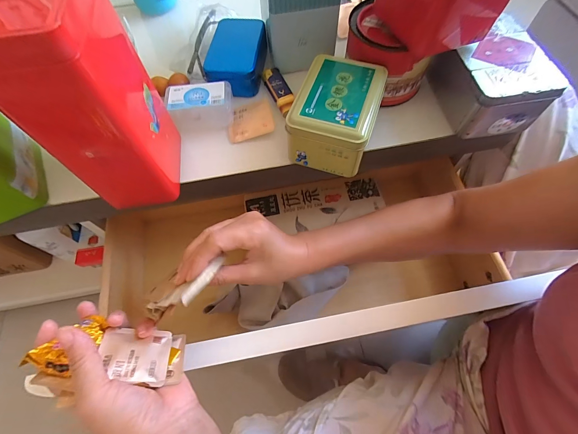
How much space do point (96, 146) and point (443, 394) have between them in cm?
46.4

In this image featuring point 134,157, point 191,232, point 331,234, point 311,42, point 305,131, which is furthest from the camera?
point 191,232

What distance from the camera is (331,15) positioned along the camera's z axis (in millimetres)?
342

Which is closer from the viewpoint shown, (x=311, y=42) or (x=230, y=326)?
(x=311, y=42)

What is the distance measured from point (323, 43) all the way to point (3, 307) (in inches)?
29.37

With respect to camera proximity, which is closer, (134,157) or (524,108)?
(134,157)

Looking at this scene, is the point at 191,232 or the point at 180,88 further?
the point at 191,232

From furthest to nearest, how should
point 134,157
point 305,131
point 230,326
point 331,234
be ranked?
point 230,326
point 331,234
point 305,131
point 134,157

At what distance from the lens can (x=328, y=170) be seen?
0.315m

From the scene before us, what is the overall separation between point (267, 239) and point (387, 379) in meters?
0.264

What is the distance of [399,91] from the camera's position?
34.1 cm

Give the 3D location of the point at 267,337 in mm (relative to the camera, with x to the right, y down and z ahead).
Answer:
(-23, 127, 307)

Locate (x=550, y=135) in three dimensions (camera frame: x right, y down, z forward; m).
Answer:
(0.333, -0.104, 0.370)

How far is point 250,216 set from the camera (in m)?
0.281

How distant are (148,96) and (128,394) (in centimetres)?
24.0

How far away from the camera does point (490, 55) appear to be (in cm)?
30.9

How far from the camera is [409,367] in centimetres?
45.6

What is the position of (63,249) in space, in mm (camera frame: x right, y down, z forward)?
(-429, 61, 552)

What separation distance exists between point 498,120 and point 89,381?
43.4 cm

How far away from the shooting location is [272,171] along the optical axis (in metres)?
0.337

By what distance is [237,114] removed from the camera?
35.9 cm

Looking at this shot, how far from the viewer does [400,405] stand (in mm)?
323

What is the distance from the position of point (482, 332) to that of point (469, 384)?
66mm
